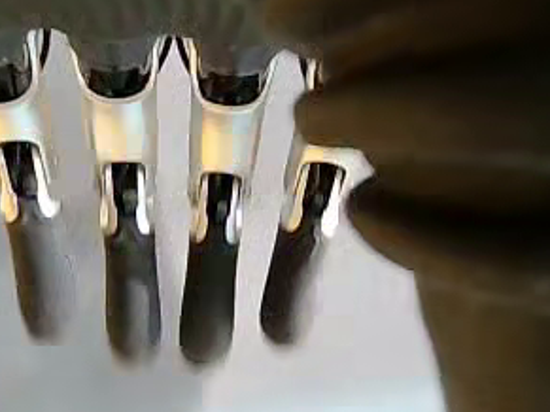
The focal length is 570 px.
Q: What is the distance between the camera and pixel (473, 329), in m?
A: 0.066
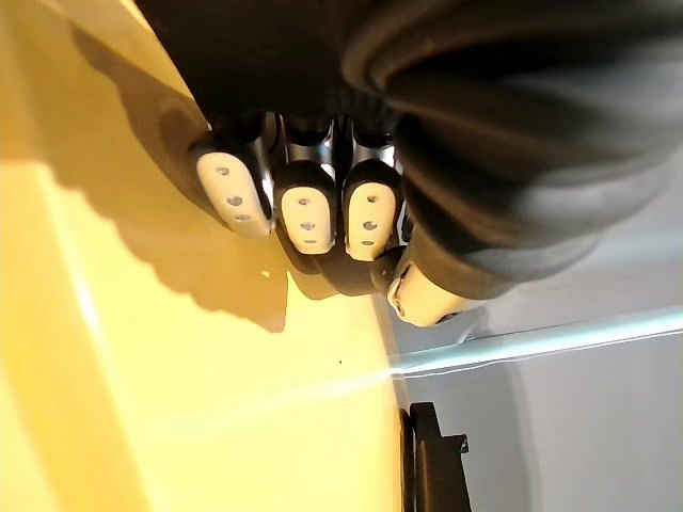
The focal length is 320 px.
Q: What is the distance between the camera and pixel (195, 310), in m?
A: 0.098
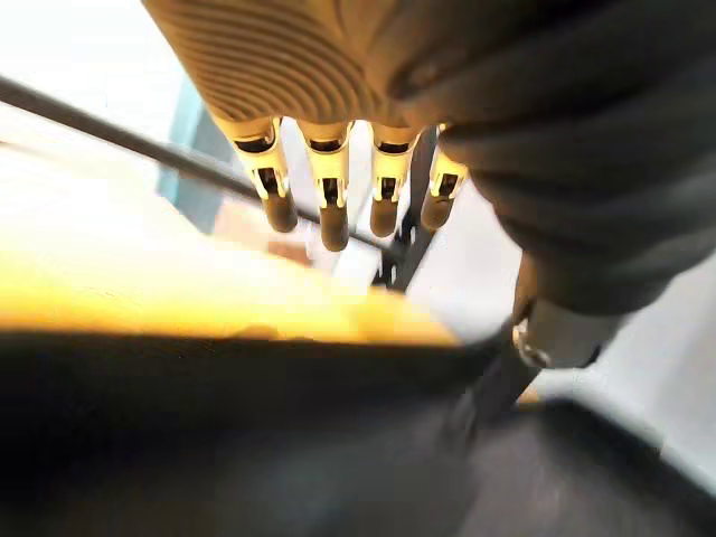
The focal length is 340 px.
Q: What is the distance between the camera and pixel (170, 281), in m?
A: 0.120
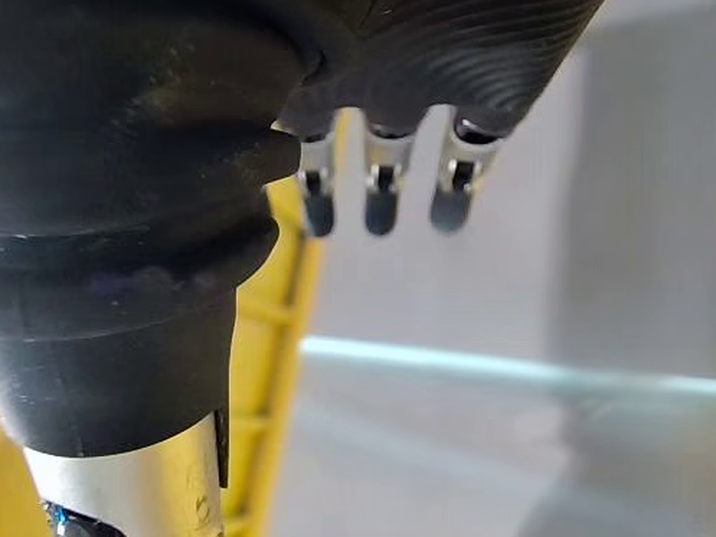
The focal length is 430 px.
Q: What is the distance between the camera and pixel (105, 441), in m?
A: 0.078
